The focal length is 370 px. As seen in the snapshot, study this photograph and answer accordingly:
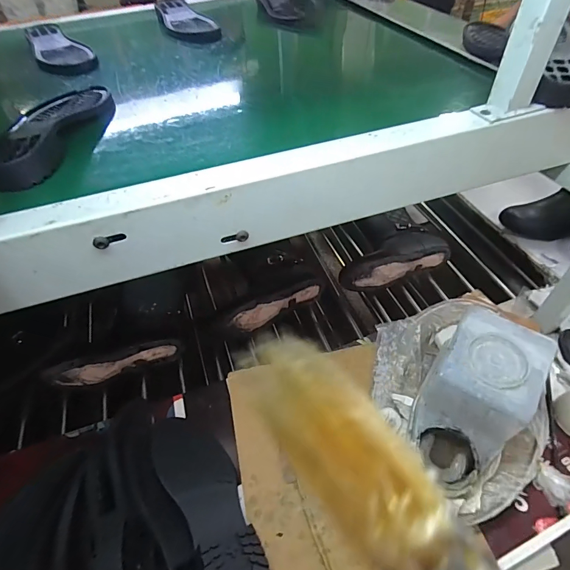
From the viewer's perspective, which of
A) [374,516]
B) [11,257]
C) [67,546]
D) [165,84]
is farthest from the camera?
[165,84]

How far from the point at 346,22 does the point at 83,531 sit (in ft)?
2.841

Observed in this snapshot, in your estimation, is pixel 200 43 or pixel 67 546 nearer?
pixel 67 546

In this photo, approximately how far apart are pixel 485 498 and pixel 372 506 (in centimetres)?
13.0

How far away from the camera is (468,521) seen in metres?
0.405

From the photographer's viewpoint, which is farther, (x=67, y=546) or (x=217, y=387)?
(x=217, y=387)

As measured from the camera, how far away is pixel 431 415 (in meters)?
0.453

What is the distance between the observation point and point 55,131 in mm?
408

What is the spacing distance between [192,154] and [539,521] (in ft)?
1.909

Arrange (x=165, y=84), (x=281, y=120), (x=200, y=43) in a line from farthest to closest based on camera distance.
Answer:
(x=200, y=43) → (x=165, y=84) → (x=281, y=120)

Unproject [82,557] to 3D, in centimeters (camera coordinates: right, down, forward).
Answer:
(-19.6, 26.4, 35.7)

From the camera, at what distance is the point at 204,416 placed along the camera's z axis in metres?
0.535

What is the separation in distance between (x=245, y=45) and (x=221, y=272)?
40.7 centimetres

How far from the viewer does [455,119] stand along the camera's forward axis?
0.399 m

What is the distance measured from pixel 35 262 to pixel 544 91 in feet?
1.779

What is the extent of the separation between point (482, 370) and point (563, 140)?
0.315 meters

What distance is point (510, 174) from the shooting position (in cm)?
48.0

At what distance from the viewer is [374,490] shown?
0.444 metres

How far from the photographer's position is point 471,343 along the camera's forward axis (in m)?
0.422

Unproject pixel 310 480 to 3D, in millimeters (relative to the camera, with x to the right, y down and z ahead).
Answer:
(32, 246, 462)

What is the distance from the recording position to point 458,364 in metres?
0.410

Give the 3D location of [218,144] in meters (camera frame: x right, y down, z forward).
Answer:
(-0.074, -0.158, 0.412)
